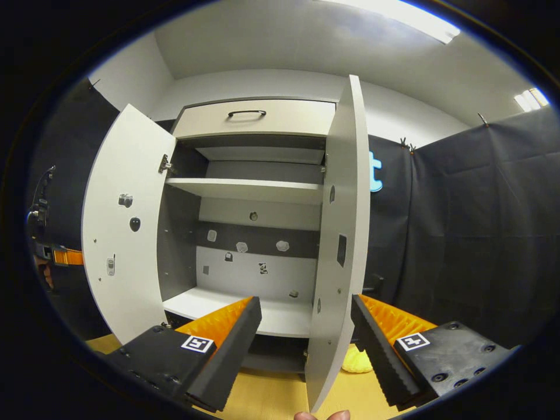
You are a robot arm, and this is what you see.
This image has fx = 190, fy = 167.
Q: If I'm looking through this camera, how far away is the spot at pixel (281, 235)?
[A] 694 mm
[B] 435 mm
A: A
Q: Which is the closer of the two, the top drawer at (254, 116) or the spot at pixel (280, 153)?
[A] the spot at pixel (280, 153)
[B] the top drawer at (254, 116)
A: B
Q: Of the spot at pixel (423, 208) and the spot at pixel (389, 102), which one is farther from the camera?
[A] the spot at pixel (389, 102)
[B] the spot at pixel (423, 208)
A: A
